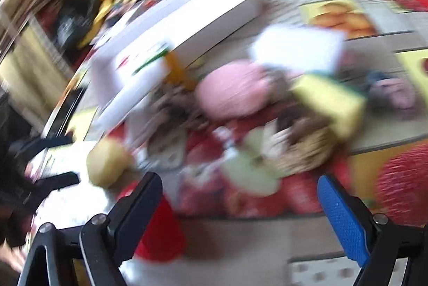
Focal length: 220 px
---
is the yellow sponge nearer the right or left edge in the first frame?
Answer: right
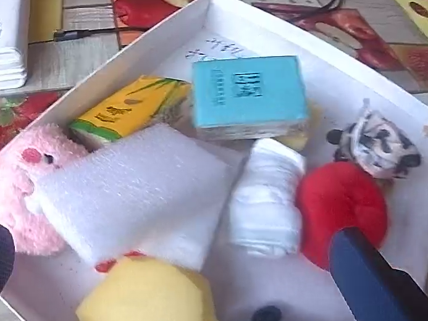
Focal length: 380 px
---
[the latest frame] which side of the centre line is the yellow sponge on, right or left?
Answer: left
